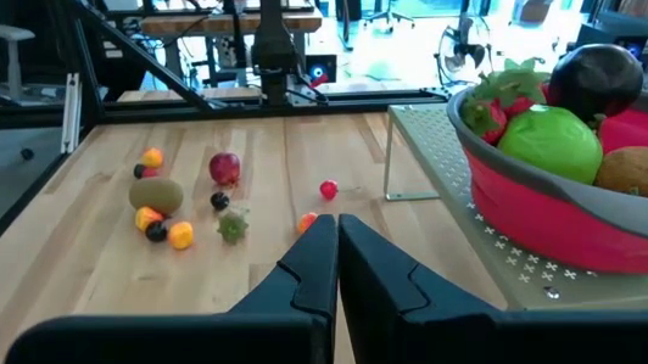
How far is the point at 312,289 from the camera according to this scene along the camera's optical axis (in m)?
0.066

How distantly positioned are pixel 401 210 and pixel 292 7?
145.1 cm

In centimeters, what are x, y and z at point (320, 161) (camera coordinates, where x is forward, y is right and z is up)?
(65.4, -0.6, 3.4)

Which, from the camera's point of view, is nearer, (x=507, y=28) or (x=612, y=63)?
(x=612, y=63)

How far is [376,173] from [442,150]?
0.221 meters

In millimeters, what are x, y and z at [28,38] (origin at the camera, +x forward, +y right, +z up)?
(707, -555, 270)

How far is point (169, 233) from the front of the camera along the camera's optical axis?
0.468m

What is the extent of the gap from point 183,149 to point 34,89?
388 mm

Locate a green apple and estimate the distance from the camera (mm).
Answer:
(547,140), 261 mm

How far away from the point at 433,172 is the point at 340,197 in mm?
211

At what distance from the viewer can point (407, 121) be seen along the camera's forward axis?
1.526ft

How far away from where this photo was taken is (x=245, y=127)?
761 millimetres

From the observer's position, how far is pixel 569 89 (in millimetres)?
286

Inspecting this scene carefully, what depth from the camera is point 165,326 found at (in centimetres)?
3.6

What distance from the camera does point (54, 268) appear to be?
0.439 metres

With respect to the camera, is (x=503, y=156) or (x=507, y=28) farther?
(x=507, y=28)

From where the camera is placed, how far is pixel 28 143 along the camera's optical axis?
27.79 inches

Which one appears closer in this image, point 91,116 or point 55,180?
point 55,180
